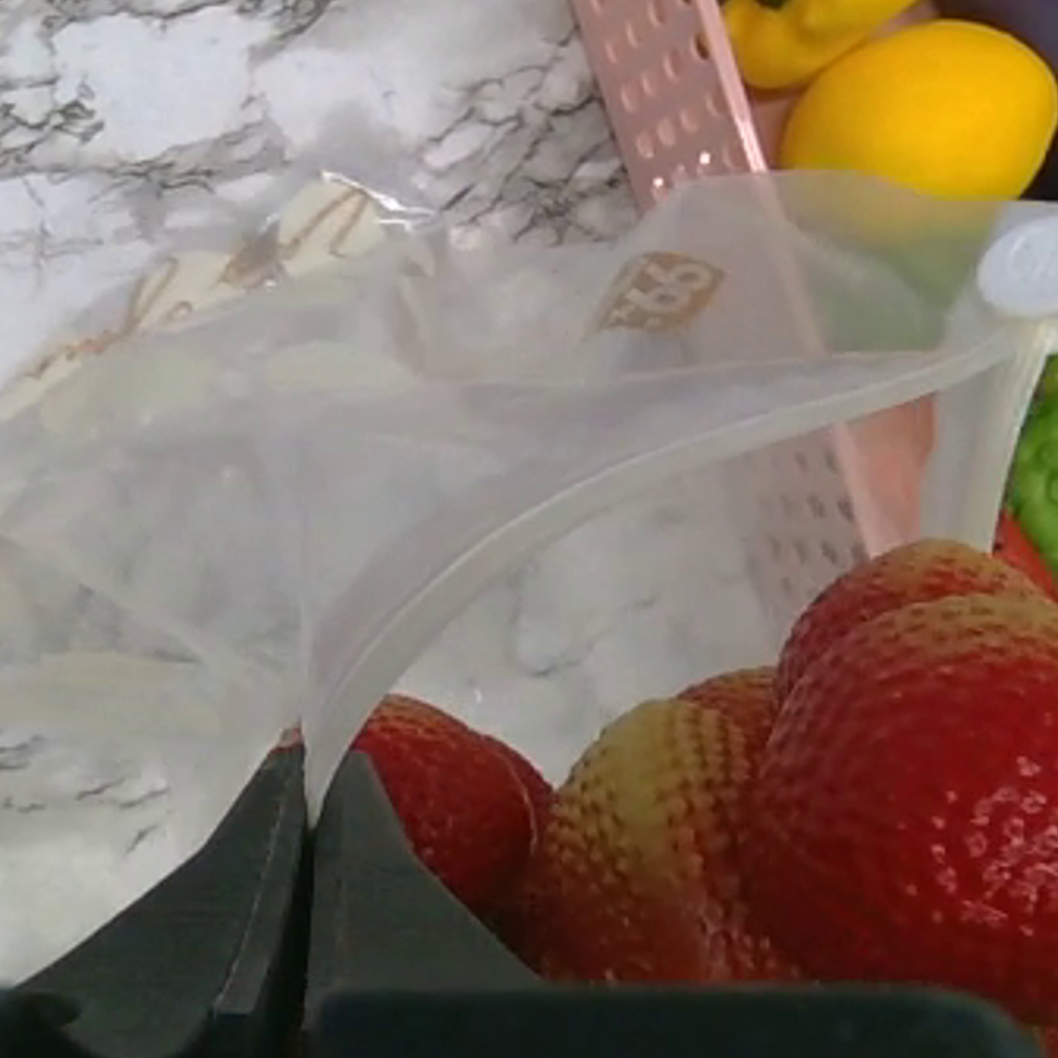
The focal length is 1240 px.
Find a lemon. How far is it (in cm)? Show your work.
Pixel: (943, 108)
Opposite edges: (811, 82), (1057, 128)
Size in the image = √((1057 − 811)² + (128 − 82)²) = 250 px
Real size ≈ 7.7 cm
Depth = focal length × real size / size in the image = 1240 × 7.7 / 250 = 38.2 cm
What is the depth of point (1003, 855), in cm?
9.5
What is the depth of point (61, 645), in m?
0.359
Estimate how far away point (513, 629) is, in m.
0.408
